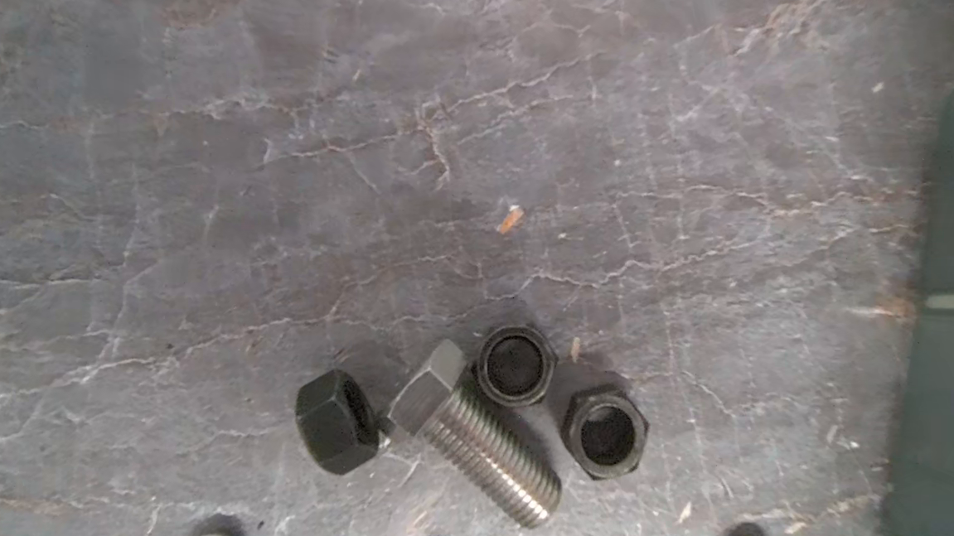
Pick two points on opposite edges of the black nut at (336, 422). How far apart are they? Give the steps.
Actual span ~ 2.3 cm
Opposite edges: (312, 380), (360, 465)
Span in the image = sqrt((360 - 312)**2 + (465 - 380)**2) = 98 px
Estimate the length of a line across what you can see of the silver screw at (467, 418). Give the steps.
Actual span ~ 4.9 cm
Opposite edges: (412, 375), (560, 492)
Span in the image = sqrt((560 - 412)**2 + (492 - 375)**2) = 189 px
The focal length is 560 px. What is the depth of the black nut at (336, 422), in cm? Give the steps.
Depth = focal length * actual span / span in the image = 560 * 2.3 / 98 = 13.1 cm
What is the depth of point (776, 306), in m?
0.17
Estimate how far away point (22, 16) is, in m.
0.15
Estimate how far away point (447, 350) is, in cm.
14.0
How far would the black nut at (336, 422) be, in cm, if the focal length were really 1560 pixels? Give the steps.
Depth = focal length * actual span / span in the image = 1560 * 2.3 / 98 = 36.6 cm
